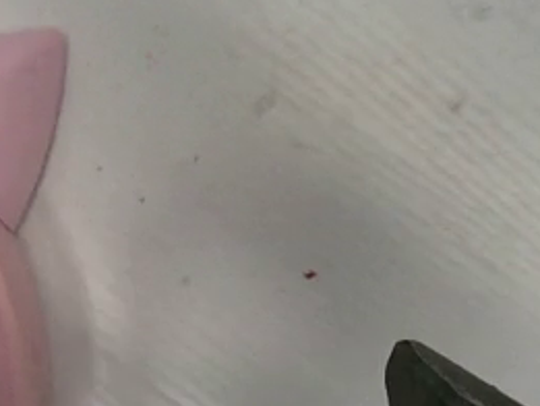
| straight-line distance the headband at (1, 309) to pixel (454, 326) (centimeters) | 11.4 |
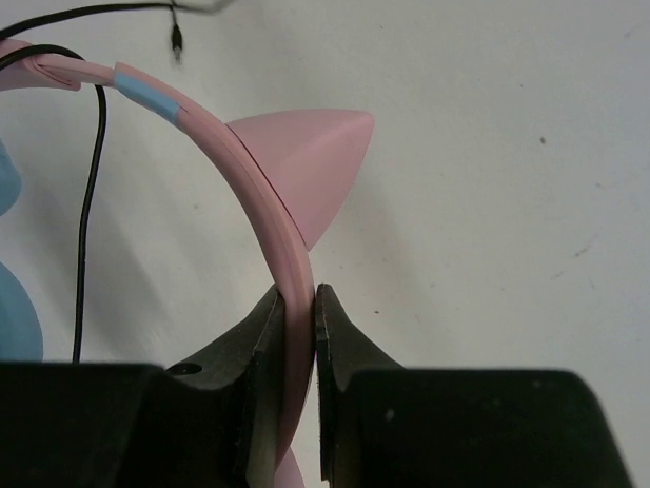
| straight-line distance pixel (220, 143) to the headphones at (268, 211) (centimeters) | 2.4 |
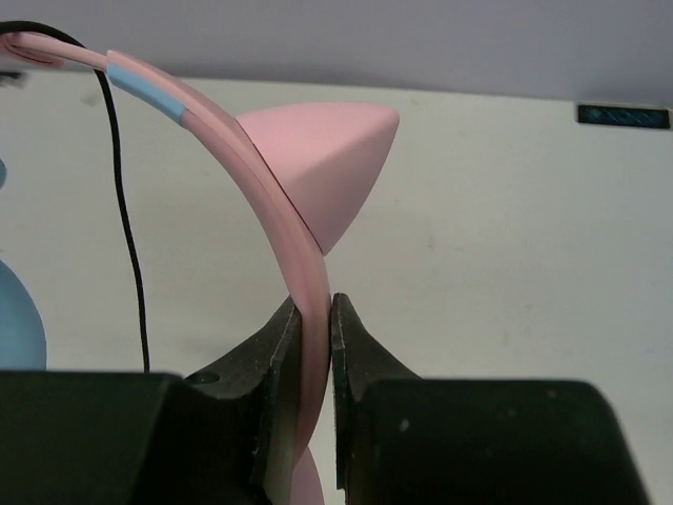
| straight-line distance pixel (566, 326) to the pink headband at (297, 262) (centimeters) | 39.6 |
